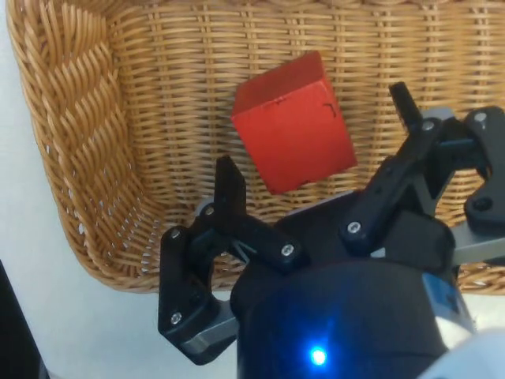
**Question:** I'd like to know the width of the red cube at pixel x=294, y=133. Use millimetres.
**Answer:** Around 50 mm

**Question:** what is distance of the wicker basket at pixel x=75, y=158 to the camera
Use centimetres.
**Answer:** Around 26 cm

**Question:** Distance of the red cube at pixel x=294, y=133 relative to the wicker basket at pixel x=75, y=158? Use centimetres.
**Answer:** Around 12 cm

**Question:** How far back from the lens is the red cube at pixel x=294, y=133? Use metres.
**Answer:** Around 0.24 m

